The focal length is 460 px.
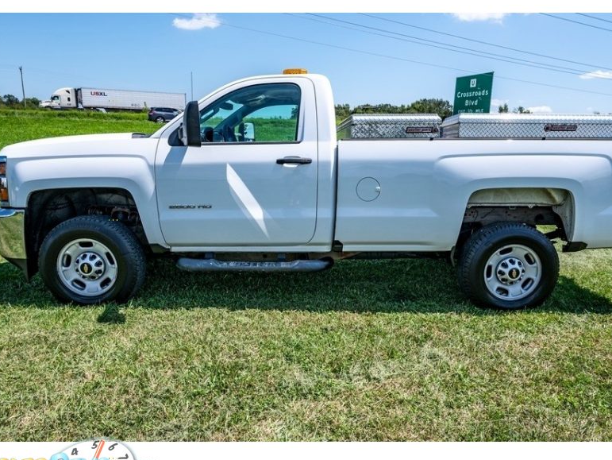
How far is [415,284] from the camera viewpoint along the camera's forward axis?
457cm

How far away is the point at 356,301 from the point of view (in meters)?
4.12

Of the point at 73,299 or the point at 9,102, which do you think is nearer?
the point at 73,299

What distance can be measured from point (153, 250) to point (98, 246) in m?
0.45

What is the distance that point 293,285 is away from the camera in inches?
179

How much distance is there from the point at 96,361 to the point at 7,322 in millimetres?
1136

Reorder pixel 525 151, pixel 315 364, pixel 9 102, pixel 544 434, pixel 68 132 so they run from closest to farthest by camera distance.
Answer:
pixel 544 434 < pixel 315 364 < pixel 525 151 < pixel 68 132 < pixel 9 102

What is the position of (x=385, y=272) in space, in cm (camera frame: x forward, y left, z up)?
(498, -87, -46)

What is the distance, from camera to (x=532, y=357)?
3107mm

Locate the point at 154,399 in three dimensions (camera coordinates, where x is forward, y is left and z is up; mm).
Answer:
(2729, 875, -980)

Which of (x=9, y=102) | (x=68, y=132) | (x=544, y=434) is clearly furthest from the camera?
(x=9, y=102)

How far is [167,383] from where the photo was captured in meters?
2.87

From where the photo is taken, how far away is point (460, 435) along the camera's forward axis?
93.7 inches

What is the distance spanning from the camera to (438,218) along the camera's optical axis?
12.3ft

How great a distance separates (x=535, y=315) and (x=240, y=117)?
9.92ft

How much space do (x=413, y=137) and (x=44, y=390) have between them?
10.4 ft

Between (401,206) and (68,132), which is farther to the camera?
(68,132)

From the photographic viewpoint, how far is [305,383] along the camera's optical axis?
112 inches

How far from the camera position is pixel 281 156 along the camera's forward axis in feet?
12.4

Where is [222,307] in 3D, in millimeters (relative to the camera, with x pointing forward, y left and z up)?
(4001, 710, -660)

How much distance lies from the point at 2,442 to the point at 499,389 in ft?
8.99

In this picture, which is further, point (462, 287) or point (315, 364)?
point (462, 287)

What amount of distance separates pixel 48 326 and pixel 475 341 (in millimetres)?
3229
